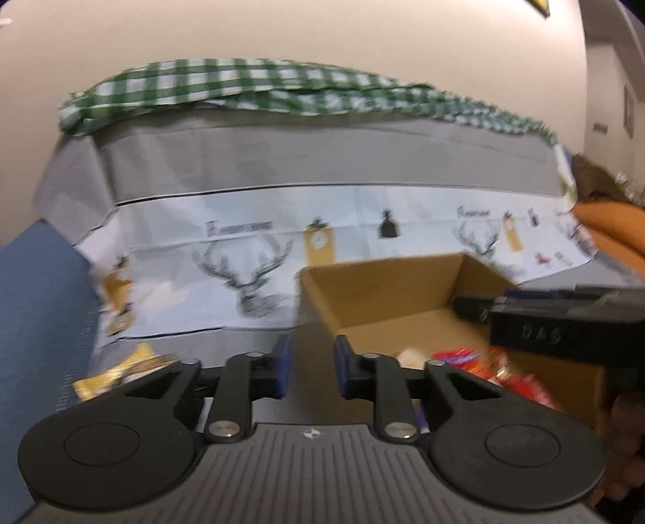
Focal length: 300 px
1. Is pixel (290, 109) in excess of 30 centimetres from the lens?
yes
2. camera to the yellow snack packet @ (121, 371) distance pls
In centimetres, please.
Estimated at 29.1 centimetres.
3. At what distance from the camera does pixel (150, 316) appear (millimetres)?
The camera is 417 millimetres from pixel (150, 316).
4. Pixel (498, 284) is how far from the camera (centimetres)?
Looks like 37.5 centimetres.
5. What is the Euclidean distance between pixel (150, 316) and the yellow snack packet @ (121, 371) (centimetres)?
13.8 centimetres
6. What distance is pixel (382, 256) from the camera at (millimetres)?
That's 638 millimetres.
